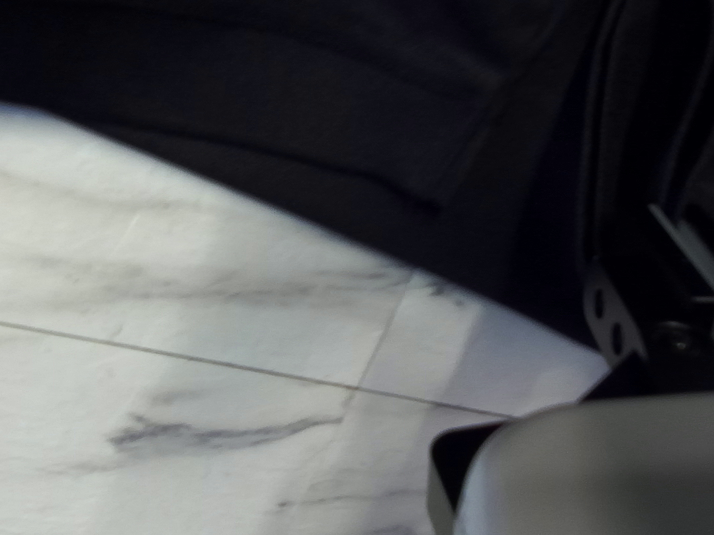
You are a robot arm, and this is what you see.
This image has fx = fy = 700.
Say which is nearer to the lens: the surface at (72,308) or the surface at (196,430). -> The surface at (72,308) is closer.
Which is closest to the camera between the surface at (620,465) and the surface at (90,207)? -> Looks like the surface at (620,465).
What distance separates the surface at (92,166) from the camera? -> Maybe 6.7 in.
